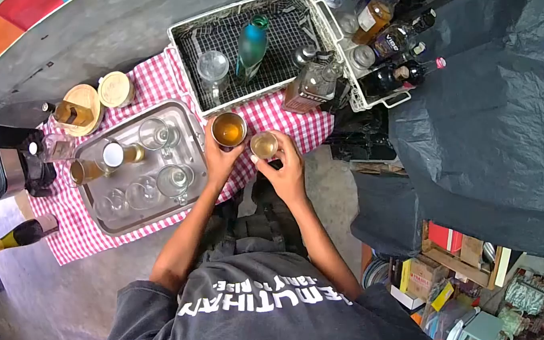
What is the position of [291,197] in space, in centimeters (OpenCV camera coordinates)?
(3.5, 5.0, 44.6)

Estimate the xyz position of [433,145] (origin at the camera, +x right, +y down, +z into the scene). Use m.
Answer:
(0.573, -0.068, 0.732)

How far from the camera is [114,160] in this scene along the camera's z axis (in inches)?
19.36

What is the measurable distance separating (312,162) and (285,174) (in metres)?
1.06

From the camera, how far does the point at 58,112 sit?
411mm

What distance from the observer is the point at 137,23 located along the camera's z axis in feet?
1.45

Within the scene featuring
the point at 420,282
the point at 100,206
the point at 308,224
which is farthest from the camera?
the point at 420,282

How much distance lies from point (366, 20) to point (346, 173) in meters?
1.09

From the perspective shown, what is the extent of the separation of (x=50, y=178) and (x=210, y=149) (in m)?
0.59

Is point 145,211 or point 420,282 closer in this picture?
point 145,211

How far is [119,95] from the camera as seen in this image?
0.55 metres

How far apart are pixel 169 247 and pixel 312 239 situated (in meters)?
0.27

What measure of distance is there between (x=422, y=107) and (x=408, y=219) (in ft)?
1.82

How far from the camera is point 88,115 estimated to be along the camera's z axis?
0.53m

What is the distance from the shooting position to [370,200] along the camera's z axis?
1393mm

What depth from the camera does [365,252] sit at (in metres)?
1.53

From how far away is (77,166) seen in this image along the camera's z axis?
45.0cm

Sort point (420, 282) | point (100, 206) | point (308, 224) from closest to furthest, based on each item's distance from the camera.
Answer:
point (308, 224)
point (100, 206)
point (420, 282)

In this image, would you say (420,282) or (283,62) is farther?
(420,282)

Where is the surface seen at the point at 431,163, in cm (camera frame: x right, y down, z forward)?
(56.7, -0.6, 73.9)

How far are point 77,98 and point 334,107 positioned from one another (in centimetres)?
75.1

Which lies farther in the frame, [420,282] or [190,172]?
[420,282]

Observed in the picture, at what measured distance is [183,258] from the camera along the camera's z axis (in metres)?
0.42
